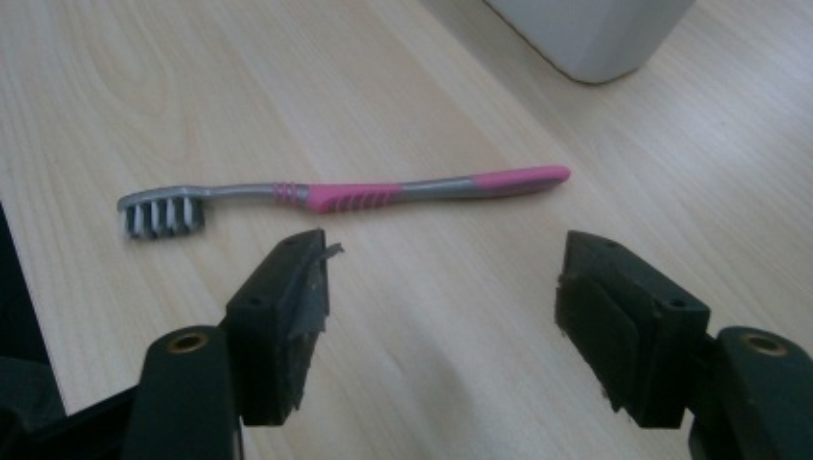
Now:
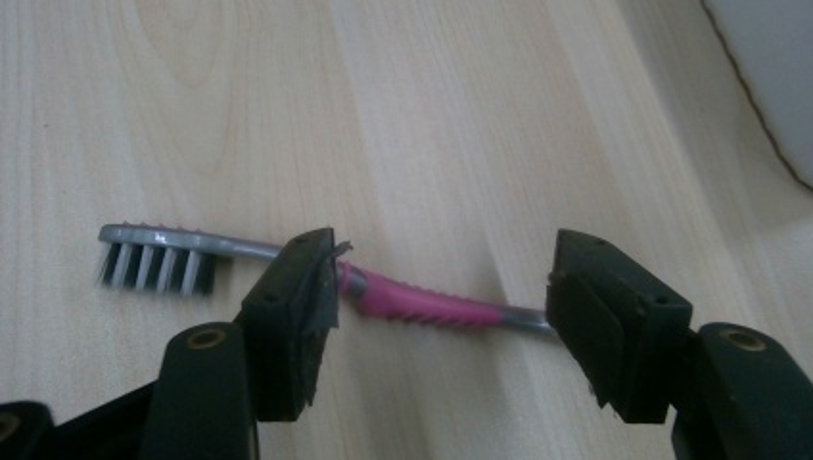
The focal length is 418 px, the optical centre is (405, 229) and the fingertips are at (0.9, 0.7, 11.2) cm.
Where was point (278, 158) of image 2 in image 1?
[227, 142]
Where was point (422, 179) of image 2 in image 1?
[329, 133]
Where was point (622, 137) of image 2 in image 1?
[454, 81]
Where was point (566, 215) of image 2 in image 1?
[432, 131]
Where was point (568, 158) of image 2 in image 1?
[423, 100]
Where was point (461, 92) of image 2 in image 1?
[340, 80]
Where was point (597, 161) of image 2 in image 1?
[443, 98]
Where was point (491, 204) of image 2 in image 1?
[380, 136]
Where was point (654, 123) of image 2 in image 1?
[473, 69]
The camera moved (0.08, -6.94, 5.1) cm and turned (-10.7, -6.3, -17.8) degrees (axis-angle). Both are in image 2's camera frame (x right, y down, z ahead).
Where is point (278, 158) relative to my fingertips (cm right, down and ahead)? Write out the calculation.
Same point in image 1: (227, 142)
Lens distortion: small
With the camera's turn undone = (227, 142) rotated by (10.7, 6.3, 17.8) degrees = (316, 16)
Disparity in y = 16 − 158 = -142 px
Pixels from centre = 16 − 229 = -213 px
Depth = (focal length × move down − pixels from centre × move ahead) ÷ disparity = (418 × (-6.94) − (-213) × 5.1) ÷ (-142) = (-2900.92 − (-1086.3)) ÷ (-142) = -1814.62 ÷ (-142) = 12.8 cm
Right of the camera = (x − centre x) × depth ÷ focal length = (278 − 405) × 12.8 ÷ 418 = -3.9 cm
Down from the camera = (y − centre y) × depth ÷ focal length = (158 − 229) × 12.8 ÷ 418 = -2.2 cm
Offset = (right, down, depth) − fingertips = (-3.9, -2.2, 12.8) − (0.9, 0.7, 11.2) = (-4.8, -2.9, 1.6) cm
Would the fingertips close on that exact spot? no
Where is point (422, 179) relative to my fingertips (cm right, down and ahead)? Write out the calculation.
Same point in image 1: (329, 133)
Lens distortion: small
With the camera's turn undone = (329, 133) rotated by (10.7, 6.3, 17.8) degrees = (419, 36)
Disparity in y = 36 − 179 = -143 px
Pixels from centre = 36 − 229 = -193 px
Depth = (focal length × move down − pixels from centre × move ahead) ÷ disparity = (418 × (-6.94) − (-193) × 5.1) ÷ (-143) = (-2900.92 − (-984.3)) ÷ (-143) = -1916.62 ÷ (-143) = 13.4 cm
Right of the camera = (x − centre x) × depth ÷ focal length = (422 − 405) × 13.4 ÷ 418 = 0.5 cm
Down from the camera = (y − centre y) × depth ÷ focal length = (179 − 229) × 13.4 ÷ 418 = -1.6 cm
Offset = (right, down, depth) − fingertips = (0.5, -1.6, 13.4) − (0.9, 0.7, 11.2) = (-0.4, -2.3, 2.2) cm
Would the fingertips close on that exact spot? no
